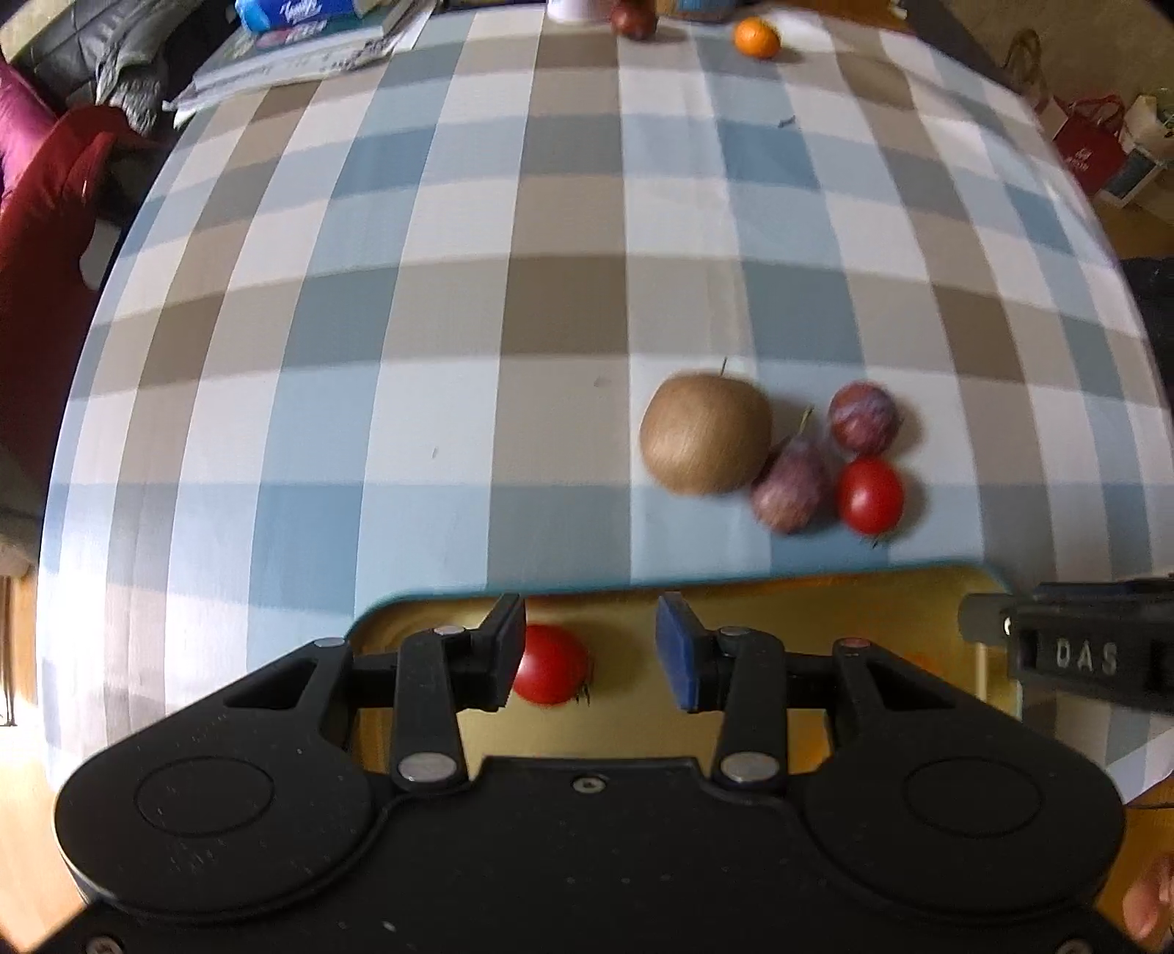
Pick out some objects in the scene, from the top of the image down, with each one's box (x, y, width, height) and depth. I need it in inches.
1. brown round fruit: [610, 0, 48, 41], 12.5 in
2. magazine: [164, 0, 272, 127], 13.6 in
3. orange fruit: [733, 16, 48, 43], 12.4 in
4. brown round fruit: [640, 373, 131, 122], 8.2 in
5. purple fig: [828, 381, 73, 75], 8.9 in
6. purple fig: [751, 409, 82, 125], 8.6 in
7. red tomato: [836, 457, 69, 79], 8.6 in
8. yellow tray: [352, 565, 667, 208], 8.8 in
9. red tomato: [513, 624, 78, 82], 8.0 in

